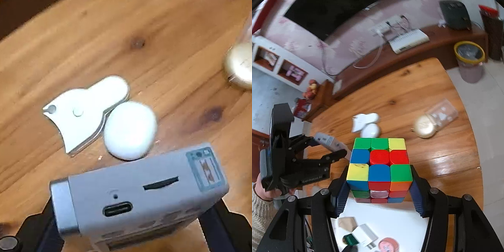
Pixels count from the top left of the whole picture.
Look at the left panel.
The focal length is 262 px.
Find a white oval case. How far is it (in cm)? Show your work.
Position in the image: (130, 129)
Edges: (105, 124), (154, 137)
Span in the image = √((154 − 105)² + (137 − 124)²) = 51 px
True span ≈ 4.6 cm
Distance from the camera = focal length × true span / span in the image = 262 × 4.6 / 51 = 23.6 cm
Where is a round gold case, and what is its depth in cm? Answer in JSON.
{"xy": [248, 66], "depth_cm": 24.7}
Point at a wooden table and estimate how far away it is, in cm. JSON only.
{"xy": [47, 51], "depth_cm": 28.4}
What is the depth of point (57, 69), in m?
0.276
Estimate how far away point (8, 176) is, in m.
0.245
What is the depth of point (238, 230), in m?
0.083
